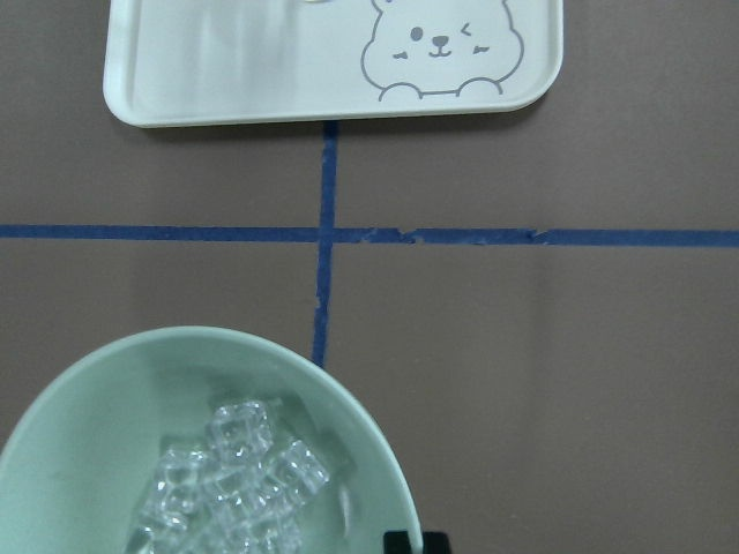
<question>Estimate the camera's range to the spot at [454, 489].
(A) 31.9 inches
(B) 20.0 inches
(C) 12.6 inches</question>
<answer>(C)</answer>
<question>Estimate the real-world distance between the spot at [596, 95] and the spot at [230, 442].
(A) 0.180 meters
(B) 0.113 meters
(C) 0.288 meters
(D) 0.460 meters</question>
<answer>(C)</answer>
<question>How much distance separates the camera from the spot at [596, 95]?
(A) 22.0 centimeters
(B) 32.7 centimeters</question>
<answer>(B)</answer>
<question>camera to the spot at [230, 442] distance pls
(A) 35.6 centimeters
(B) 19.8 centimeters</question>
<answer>(B)</answer>
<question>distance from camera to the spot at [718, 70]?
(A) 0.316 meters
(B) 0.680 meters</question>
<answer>(A)</answer>
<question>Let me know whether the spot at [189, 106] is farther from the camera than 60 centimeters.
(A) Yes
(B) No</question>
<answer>(B)</answer>
